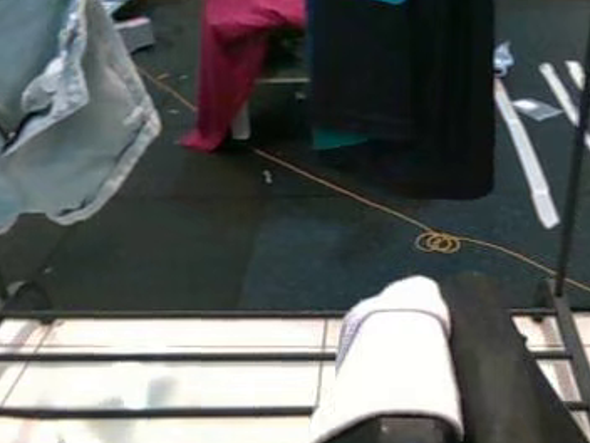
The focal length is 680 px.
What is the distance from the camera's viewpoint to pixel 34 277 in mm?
1407

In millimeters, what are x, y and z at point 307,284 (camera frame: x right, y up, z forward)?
(27, -121, 1304)

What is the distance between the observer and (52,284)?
1.382m

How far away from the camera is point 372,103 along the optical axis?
1.877 ft

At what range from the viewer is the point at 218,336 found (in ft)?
4.021

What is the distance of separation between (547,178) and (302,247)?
0.631 meters

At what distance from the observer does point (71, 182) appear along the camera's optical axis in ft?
2.420

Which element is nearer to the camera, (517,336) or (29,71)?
(517,336)

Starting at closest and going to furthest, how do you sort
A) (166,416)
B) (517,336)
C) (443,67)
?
(517,336), (443,67), (166,416)

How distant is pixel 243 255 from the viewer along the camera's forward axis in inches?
55.21

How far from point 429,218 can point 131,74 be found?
0.846 m

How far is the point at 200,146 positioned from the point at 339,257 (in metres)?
0.650

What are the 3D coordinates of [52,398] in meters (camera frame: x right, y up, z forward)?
(-0.390, -0.287, 1.140)

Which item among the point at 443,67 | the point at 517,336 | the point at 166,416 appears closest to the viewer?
the point at 517,336

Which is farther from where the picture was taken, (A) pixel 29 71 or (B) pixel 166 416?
(B) pixel 166 416

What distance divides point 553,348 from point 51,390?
0.842m

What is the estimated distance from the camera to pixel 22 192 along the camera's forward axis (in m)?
0.700

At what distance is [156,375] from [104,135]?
0.535 meters

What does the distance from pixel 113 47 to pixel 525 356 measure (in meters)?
0.729

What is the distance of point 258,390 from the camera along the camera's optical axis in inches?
43.71

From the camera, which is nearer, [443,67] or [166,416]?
[443,67]

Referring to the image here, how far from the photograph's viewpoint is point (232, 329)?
4.066 feet

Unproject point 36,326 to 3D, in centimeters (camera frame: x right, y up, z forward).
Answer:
(-47.1, -19.2, 129.1)
